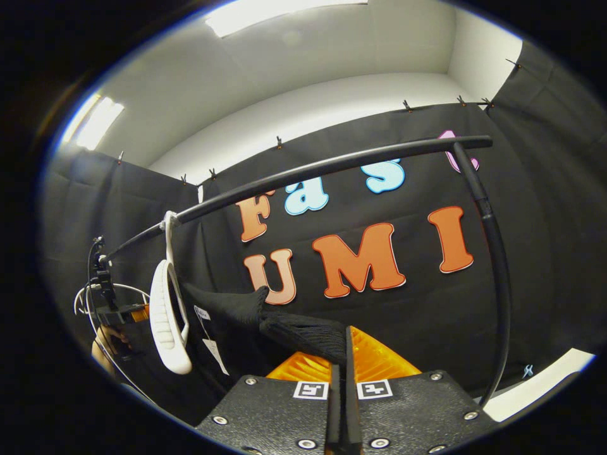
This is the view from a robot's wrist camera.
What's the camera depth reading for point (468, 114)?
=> 0.82 m
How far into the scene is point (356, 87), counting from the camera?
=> 1.82 m
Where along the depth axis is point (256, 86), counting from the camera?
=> 1.92 m
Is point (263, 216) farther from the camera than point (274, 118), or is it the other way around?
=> point (274, 118)
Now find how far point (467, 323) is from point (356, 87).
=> 2.71 m
